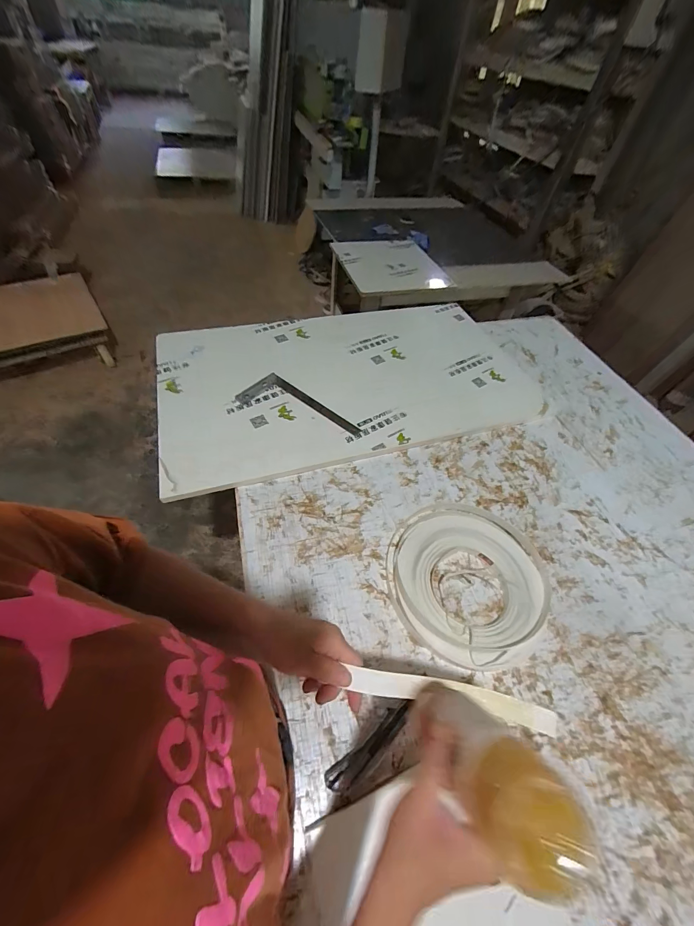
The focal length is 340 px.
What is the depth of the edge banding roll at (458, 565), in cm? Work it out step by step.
Edges: (470, 507), (470, 670)
Real span ≈ 29.7 cm
Span in pixels = 670 - 507 = 163 px
Distance from the camera = focal length · real span / span in pixels = 340 · 29.7 / 163 = 62.0 cm
